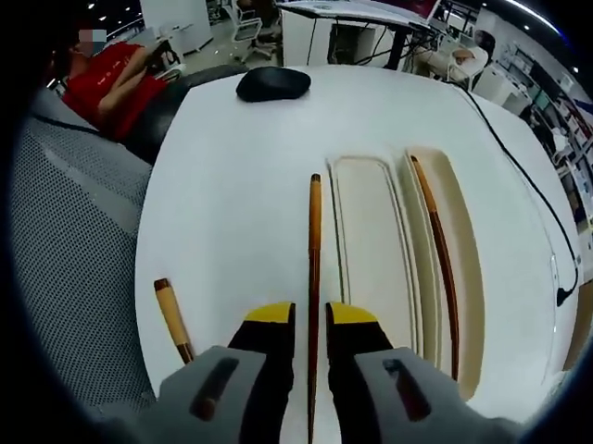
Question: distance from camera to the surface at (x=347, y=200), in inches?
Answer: Roughly 6.2 inches from the viewpoint.

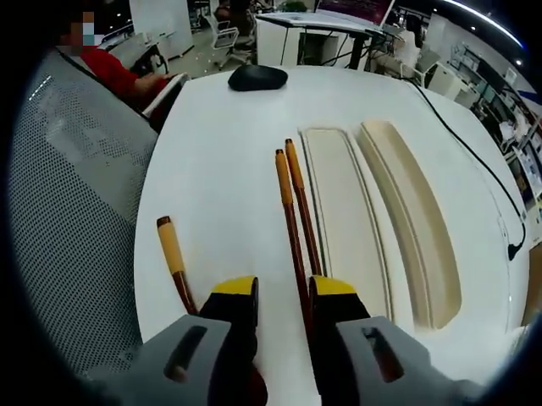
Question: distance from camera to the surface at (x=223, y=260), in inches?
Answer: Roughly 5.2 inches from the viewpoint.

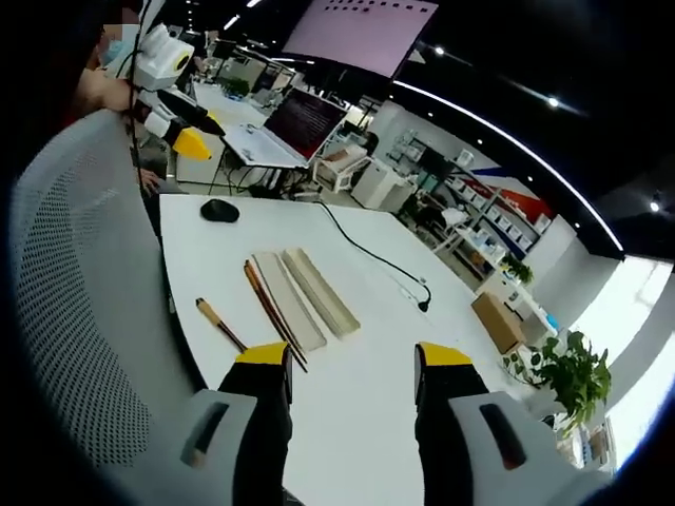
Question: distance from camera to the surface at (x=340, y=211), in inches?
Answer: Roughly 36.1 inches from the viewpoint.

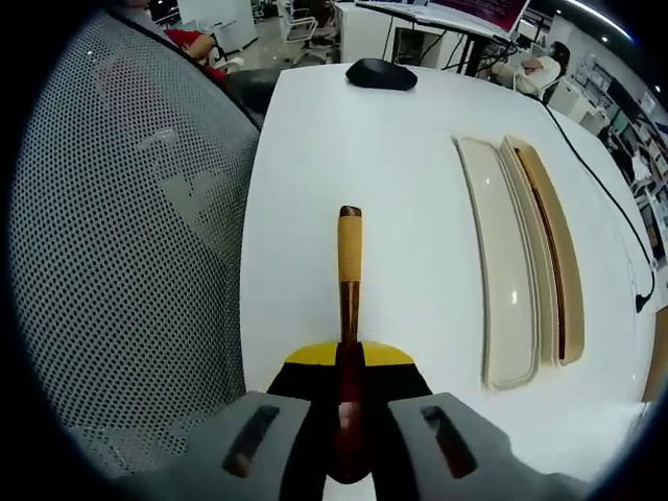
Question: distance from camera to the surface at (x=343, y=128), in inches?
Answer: Roughly 8.0 inches from the viewpoint.

